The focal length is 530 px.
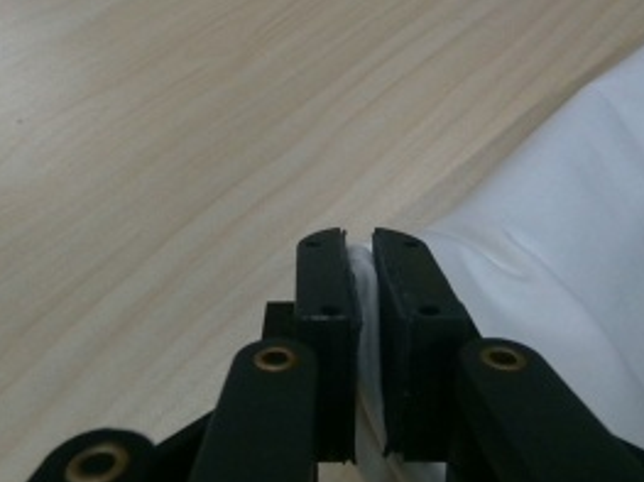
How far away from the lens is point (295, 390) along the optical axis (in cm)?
6.5

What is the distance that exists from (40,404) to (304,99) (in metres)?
0.144

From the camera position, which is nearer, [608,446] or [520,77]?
[608,446]

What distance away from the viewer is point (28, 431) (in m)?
0.161

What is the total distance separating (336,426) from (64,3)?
241mm

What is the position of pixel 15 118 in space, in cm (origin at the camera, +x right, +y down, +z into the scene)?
(-12.4, -5.0, 21.2)

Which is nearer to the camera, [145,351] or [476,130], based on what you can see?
[145,351]

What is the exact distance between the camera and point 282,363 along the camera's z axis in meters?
0.072

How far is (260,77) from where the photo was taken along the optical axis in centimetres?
21.8

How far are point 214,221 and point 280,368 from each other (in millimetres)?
127

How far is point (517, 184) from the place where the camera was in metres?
0.167

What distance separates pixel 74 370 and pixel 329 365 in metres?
0.122

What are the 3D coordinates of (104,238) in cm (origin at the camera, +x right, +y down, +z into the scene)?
(-7.8, -0.1, 18.8)

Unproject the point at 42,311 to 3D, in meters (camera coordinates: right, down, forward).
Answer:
(-0.094, 0.024, 0.177)

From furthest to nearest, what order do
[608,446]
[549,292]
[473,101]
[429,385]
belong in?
[473,101], [549,292], [429,385], [608,446]

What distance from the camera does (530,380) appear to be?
0.216 feet

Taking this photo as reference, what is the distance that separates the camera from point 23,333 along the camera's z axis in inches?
6.85

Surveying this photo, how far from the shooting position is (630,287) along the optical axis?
0.160 metres

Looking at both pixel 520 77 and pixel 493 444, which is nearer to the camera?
pixel 493 444

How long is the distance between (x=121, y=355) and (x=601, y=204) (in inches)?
6.29

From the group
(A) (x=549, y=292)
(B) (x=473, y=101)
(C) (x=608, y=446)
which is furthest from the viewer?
(B) (x=473, y=101)

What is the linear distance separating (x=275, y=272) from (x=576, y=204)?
99mm

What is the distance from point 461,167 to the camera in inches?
7.73
